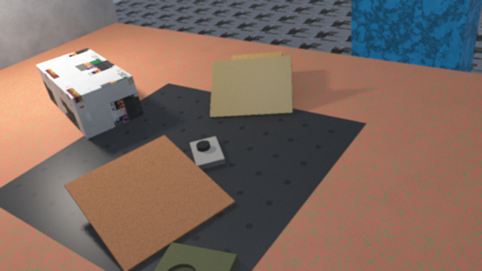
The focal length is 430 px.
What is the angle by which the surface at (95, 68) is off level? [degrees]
0

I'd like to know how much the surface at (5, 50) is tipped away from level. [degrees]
90

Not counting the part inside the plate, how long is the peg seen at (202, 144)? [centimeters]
0.7

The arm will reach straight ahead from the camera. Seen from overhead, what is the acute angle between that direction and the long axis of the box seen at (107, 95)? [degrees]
32

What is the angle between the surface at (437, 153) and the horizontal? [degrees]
0

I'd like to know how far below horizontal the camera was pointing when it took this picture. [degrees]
32

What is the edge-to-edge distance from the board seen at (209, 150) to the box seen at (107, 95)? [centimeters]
15.6

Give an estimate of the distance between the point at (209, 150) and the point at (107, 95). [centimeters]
21.5

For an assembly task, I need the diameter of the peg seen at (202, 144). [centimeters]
2.0

